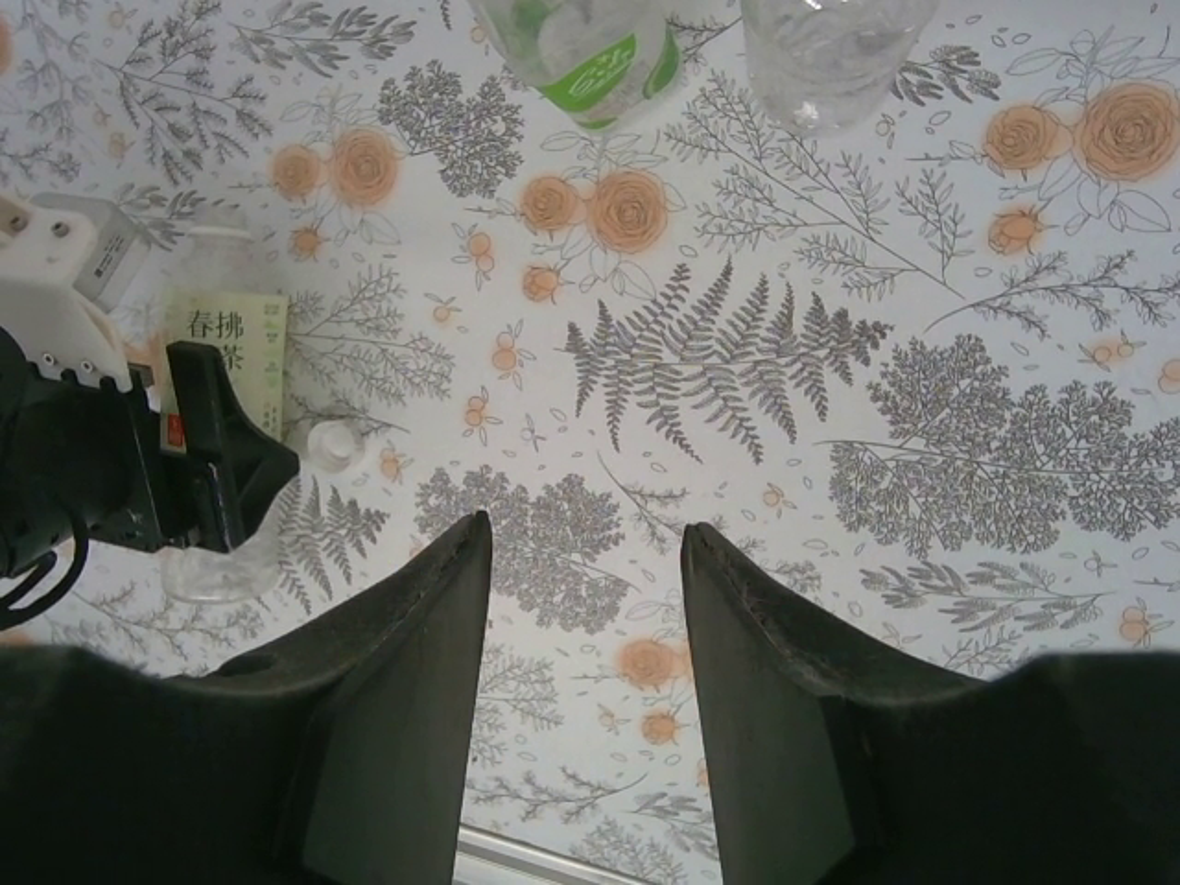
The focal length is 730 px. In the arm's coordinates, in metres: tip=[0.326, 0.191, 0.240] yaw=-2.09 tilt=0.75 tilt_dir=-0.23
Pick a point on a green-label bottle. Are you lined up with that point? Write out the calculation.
Green-label bottle: at (590, 56)
Spot straight below the gripper: (709, 410)
Gap right in the image ≈ -0.034 m
Gap up in the image ≈ 0.136 m
Image right, in the arm's axes = (cos(yaw), sin(yaw)) = (cos(-2.09), sin(-2.09)) = (-0.496, -0.868)
Image up, in the arm's axes = (-sin(yaw), cos(yaw)) = (0.868, -0.496)
Move = gap right × image right + gap up × image up = -0.034 × (-0.496, -0.868) + 0.136 × (0.868, -0.496) = (0.135, -0.038) m
Goal = tip + move = (0.326, 0.191) + (0.135, -0.038) = (0.461, 0.153) m
Length of the move = √(0.135² + (-0.038)²) = 0.140 m
Lined up (within 0.02 m)? 0.140 ≥ 0.02, so no
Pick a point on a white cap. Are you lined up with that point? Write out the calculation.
White cap: at (330, 439)
Spot straight below the gripper: (709, 410)
Gap right in the image ≈ -0.214 m
Gap up in the image ≈ -0.023 m
Image right, in the arm's axes = (cos(yaw), sin(yaw)) = (cos(-2.09), sin(-2.09)) = (-0.496, -0.868)
Image up, in the arm's axes = (-sin(yaw), cos(yaw)) = (0.868, -0.496)
Move = gap right × image right + gap up × image up = -0.214 × (-0.496, -0.868) + (-0.023) × (0.868, -0.496) = (0.086, 0.197) m
Goal = tip + move = (0.326, 0.191) + (0.086, 0.197) = (0.412, 0.388) m
Length of the move = √(0.086² + 0.197²) = 0.215 m
Lined up (within 0.02 m)? 0.215 ≥ 0.02, so no
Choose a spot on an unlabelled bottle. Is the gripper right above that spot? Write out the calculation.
Unlabelled bottle: at (832, 47)
Spot straight below the gripper: (709, 410)
Gap right in the image ≈ 0.051 m
Gap up in the image ≈ 0.166 m
Image right, in the arm's axes = (cos(yaw), sin(yaw)) = (cos(-2.09), sin(-2.09)) = (-0.496, -0.868)
Image up, in the arm's axes = (-sin(yaw), cos(yaw)) = (0.868, -0.496)
Move = gap right × image right + gap up × image up = 0.051 × (-0.496, -0.868) + 0.166 × (0.868, -0.496) = (0.119, -0.127) m
Goal = tip + move = (0.326, 0.191) + (0.119, -0.127) = (0.445, 0.064) m
Length of the move = √(0.119² + (-0.127)²) = 0.174 m
Lined up (within 0.02 m)? 0.174 ≥ 0.02, so no
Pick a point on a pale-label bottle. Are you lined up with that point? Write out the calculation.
Pale-label bottle: at (236, 342)
Spot straight below the gripper: (709, 410)
Gap right in the image ≈ -0.238 m
Gap up in the image ≈ 0.033 m
Image right, in the arm's axes = (cos(yaw), sin(yaw)) = (cos(-2.09), sin(-2.09)) = (-0.496, -0.868)
Image up, in the arm's axes = (-sin(yaw), cos(yaw)) = (0.868, -0.496)
Move = gap right × image right + gap up × image up = -0.238 × (-0.496, -0.868) + 0.033 × (0.868, -0.496) = (0.147, 0.190) m
Goal = tip + move = (0.326, 0.191) + (0.147, 0.190) = (0.473, 0.381) m
Length of the move = √(0.147² + 0.190²) = 0.240 m
Lined up (within 0.02 m)? 0.240 ≥ 0.02, so no
